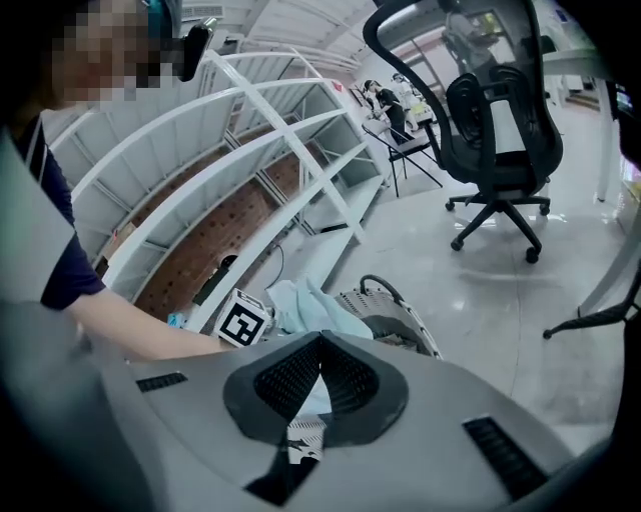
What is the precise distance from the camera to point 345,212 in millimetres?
1091

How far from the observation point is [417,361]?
0.063 meters

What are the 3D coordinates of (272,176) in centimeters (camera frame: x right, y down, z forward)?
(-49.5, -81.6, 139.2)

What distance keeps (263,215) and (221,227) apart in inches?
15.65

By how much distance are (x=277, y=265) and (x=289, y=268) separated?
0.531 ft

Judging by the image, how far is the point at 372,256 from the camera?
1.020 m

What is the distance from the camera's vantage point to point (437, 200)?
37.99 inches

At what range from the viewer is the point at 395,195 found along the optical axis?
1.413 meters

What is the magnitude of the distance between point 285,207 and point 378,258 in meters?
0.726

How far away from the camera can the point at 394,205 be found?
129.7cm

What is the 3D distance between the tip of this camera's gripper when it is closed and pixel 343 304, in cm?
34.5

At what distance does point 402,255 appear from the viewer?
0.858m

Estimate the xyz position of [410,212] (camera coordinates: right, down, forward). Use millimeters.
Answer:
(702, -353, 1079)

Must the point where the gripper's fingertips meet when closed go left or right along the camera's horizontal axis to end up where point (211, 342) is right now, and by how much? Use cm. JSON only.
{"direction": "left", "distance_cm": 15.7}

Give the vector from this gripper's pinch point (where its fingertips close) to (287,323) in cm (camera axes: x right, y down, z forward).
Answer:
(-5.1, 6.1, 13.7)

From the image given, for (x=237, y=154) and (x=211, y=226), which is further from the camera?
(x=211, y=226)

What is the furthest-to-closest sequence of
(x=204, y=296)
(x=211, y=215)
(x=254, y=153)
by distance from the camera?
1. (x=211, y=215)
2. (x=254, y=153)
3. (x=204, y=296)

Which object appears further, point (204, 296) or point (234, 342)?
point (204, 296)

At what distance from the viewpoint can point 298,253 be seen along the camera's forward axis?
138.6 cm

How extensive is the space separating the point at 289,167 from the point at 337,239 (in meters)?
1.044

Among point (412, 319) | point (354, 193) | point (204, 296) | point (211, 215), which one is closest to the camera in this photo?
point (412, 319)

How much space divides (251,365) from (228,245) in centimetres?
131.9

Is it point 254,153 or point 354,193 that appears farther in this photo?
point 354,193

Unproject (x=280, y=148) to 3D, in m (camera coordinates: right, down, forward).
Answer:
(-0.368, -0.979, 1.172)

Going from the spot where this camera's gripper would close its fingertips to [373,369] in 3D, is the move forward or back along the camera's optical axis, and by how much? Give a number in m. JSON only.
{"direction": "back", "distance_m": 0.048}

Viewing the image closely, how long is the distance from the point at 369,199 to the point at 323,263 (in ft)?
2.564

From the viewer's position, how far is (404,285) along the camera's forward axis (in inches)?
28.15
